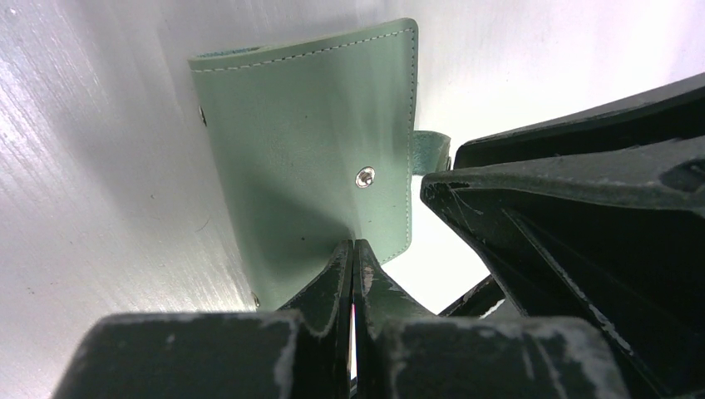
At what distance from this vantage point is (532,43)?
192 millimetres

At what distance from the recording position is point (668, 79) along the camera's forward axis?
329 mm

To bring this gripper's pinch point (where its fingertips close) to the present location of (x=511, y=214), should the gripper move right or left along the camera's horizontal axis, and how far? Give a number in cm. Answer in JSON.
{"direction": "right", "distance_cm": 4.2}

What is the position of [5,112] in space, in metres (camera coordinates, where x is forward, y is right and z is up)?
(0.084, -0.084, 0.021)

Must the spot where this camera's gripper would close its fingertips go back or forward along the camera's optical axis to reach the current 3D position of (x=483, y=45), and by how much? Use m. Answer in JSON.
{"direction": "forward", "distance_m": 0.020}

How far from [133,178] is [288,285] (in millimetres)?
64

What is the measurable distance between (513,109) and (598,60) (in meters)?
0.092

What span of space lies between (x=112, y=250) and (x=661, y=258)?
141 millimetres

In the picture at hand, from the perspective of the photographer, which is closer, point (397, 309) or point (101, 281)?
point (397, 309)

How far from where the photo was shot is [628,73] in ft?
0.909

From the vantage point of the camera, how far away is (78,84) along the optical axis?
0.295ft

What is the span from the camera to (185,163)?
112 millimetres

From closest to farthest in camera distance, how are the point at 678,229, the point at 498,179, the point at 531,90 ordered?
the point at 678,229 → the point at 498,179 → the point at 531,90

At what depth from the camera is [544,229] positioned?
0.089 m

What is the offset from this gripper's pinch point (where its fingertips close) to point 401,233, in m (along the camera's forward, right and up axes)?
(0.015, 0.022, 0.004)

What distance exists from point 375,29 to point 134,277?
0.112 m

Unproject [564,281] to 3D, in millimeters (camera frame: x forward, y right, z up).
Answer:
(88, 51, -20)

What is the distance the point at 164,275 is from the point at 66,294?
26 mm

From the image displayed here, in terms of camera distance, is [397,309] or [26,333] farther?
[26,333]

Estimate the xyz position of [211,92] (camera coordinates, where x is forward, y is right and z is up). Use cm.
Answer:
(9.4, -3.9, 2.9)

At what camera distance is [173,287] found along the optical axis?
126 mm

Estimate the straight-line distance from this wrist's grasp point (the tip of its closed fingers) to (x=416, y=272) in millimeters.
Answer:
76

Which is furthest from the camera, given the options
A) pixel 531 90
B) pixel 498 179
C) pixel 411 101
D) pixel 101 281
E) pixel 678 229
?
pixel 531 90

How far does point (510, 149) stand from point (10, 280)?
0.147 meters

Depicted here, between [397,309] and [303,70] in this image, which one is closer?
[397,309]

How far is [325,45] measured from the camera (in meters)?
0.105

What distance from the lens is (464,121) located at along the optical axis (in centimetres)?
18.4
